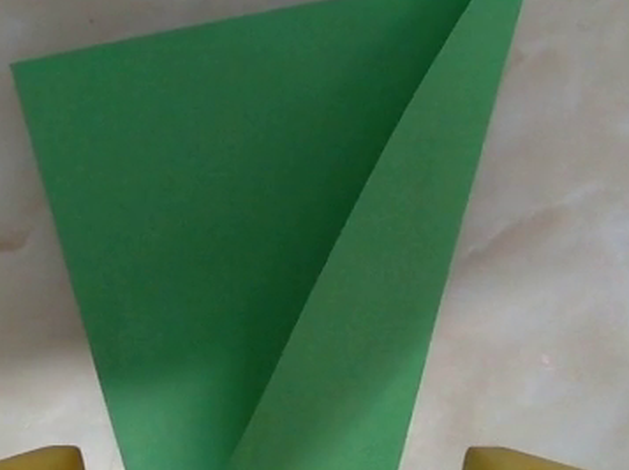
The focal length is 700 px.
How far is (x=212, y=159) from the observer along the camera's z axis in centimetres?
11.4

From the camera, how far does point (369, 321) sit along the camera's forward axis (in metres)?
0.11

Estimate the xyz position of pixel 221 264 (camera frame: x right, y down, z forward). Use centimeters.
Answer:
(-1.6, 0.5, 11.8)

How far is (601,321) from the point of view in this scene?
0.464 feet

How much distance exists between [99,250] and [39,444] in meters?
0.04

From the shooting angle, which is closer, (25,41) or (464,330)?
(25,41)

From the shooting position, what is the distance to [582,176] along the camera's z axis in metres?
0.13

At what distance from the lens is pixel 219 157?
0.375 ft

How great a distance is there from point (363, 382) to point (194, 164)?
0.150 feet

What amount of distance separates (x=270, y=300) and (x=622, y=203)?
71mm

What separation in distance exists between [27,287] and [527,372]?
9.6cm

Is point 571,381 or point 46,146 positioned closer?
point 46,146

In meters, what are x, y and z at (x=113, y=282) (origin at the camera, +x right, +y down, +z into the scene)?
(-0.033, 0.008, 0.114)

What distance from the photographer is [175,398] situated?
4.74 inches

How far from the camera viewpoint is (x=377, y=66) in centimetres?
11.7

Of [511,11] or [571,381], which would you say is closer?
[511,11]

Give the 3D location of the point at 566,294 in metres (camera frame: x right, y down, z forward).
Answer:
(0.049, 0.012, 0.138)

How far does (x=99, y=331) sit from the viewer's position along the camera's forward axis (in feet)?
0.38

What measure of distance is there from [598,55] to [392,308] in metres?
0.06

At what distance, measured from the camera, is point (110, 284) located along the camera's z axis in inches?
4.48
